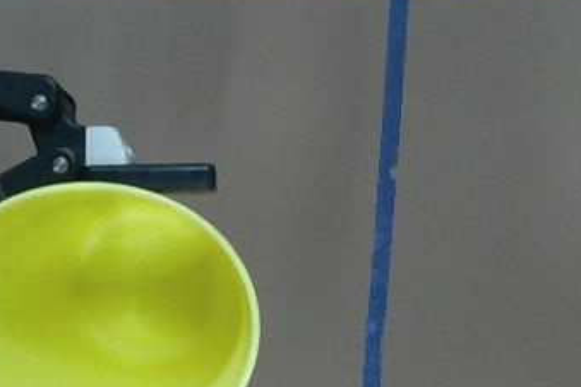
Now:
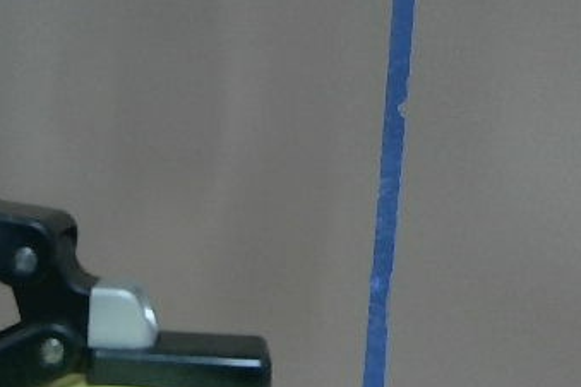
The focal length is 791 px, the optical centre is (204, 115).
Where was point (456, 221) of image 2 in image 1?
[441, 272]
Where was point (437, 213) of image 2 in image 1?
[424, 264]
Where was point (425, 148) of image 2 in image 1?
[414, 206]
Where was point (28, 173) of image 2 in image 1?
hidden
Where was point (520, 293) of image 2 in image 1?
[496, 337]
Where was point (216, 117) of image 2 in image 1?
[234, 176]
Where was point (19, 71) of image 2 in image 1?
hidden
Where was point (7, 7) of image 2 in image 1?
[57, 79]
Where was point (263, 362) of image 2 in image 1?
moved
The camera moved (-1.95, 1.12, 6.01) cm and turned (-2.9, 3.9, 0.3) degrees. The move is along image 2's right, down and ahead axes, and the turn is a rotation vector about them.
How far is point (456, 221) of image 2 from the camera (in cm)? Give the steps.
Same point in image 1: (441, 272)
Lens distortion: small
Corrected for the turn = (441, 272) rotated by (2.9, -3.9, -0.3) degrees = (382, 227)
Parallax in x = 382 - 456 = -74 px
Pixels from centre = 382 - 204 = 178 px
Depth = (focal length * move right - pixels from centre * move ahead) / parallax = (791 * (-1.95) - 178 * 6.01) / (-74) = (-1542.45 - 1069.78) / (-74) = -2612.23 / (-74) = 35.3 cm
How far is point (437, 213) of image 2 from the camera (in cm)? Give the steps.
Same point in image 1: (424, 264)
Lens distortion: small
Corrected for the turn = (424, 264) rotated by (2.9, -3.9, -0.3) degrees = (366, 220)
Parallax in x = 366 - 437 = -71 px
Pixels from centre = 366 - 204 = 162 px
Depth = (focal length * move right - pixels from centre * move ahead) / parallax = (791 * (-1.95) - 162 * 6.01) / (-71) = (-1542.45 - 973.62) / (-71) = -2516.07 / (-71) = 35.4 cm
